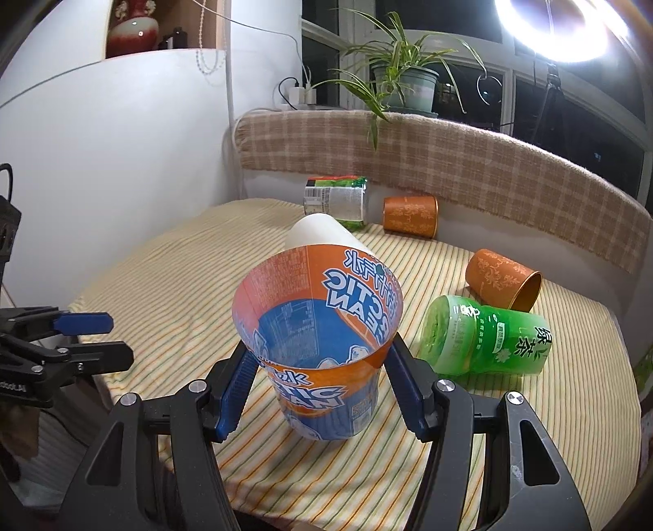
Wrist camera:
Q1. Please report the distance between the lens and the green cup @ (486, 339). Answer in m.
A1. 0.149 m

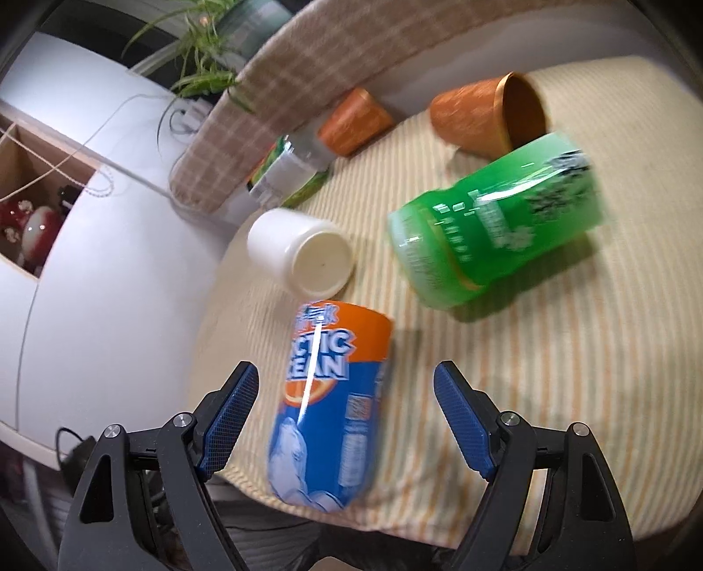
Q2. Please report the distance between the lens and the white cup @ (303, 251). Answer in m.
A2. 0.195 m

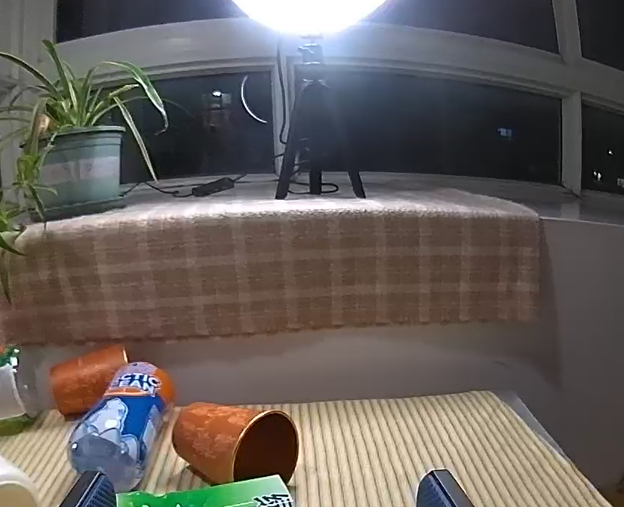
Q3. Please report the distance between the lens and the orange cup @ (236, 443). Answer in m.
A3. 0.283 m

